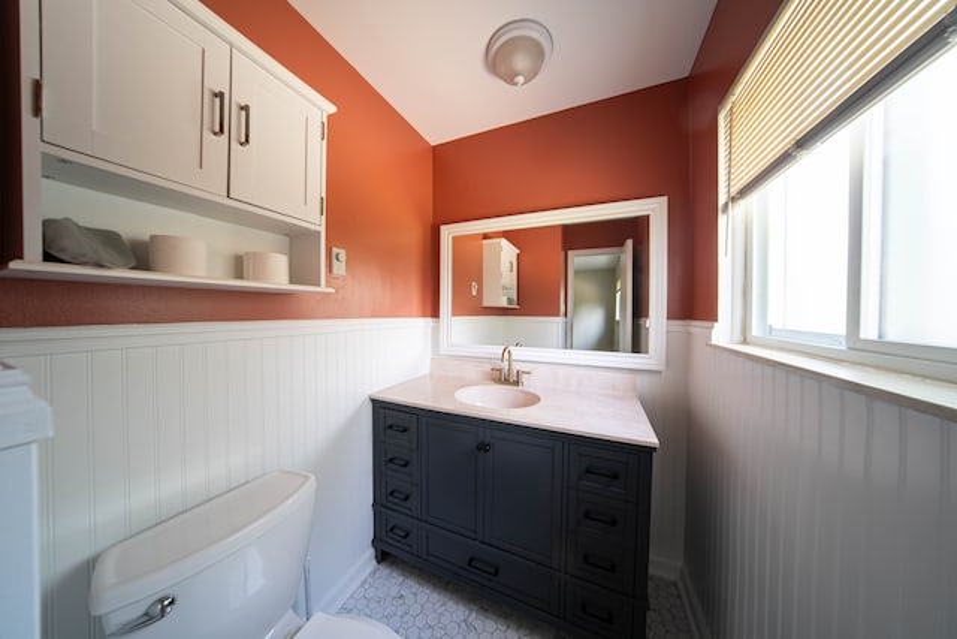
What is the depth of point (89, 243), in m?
0.635
